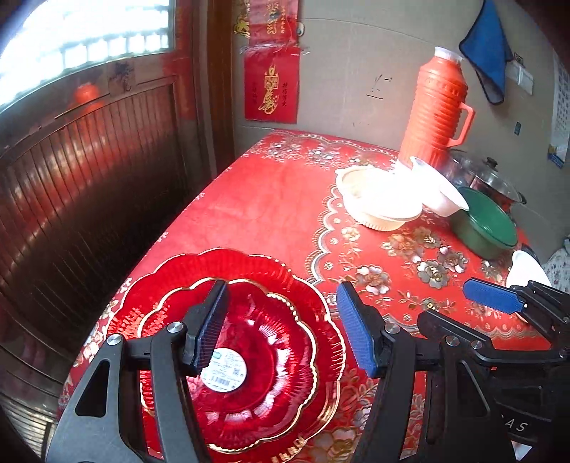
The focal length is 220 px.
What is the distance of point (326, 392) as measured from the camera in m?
0.13

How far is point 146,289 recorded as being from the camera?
0.18m

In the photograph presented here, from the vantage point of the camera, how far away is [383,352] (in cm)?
6.5

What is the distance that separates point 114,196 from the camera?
1.229 ft

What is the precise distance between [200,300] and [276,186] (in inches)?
9.97

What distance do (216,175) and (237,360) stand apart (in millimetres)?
683

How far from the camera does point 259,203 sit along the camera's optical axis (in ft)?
1.15

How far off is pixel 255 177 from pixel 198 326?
14.27 inches

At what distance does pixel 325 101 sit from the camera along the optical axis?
1.868 feet

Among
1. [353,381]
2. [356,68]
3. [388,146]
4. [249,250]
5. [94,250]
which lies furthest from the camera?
[388,146]

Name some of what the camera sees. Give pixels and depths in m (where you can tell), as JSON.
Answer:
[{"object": "lidded steel pot", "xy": [491, 178]}, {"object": "small red glass plate", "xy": [264, 359]}, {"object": "larger scalloped red plate", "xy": [249, 261], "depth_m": 0.208}]

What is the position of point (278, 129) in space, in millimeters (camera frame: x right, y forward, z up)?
(-13, 652, 335)

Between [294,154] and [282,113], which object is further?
[282,113]

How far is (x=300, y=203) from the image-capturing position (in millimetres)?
355

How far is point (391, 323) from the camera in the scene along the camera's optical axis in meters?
0.08

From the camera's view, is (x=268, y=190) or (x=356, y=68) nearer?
(x=268, y=190)

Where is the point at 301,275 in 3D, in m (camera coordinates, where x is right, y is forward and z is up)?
(0.022, 0.250, -0.050)

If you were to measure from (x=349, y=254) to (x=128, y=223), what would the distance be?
0.49 meters
